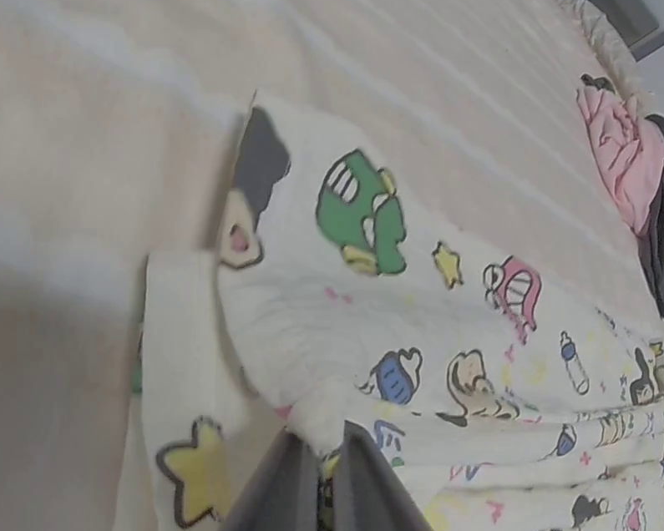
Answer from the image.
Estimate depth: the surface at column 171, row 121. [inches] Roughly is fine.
5 inches.
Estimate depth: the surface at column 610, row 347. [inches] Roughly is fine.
10 inches.
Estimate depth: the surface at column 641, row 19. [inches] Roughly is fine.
49 inches.
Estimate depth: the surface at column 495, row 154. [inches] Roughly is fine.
11 inches.
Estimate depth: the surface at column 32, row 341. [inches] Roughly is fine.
4 inches.
